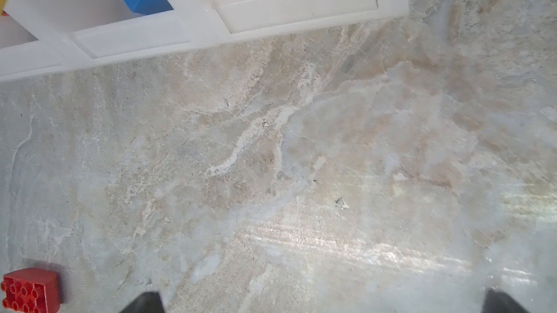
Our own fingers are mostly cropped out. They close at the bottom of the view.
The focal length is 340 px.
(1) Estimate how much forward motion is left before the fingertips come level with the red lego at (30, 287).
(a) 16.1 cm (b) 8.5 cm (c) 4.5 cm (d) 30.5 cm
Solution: a
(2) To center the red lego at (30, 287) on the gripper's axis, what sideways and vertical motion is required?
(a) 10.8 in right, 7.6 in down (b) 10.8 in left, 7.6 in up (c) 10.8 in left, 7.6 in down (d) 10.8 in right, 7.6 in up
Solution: c
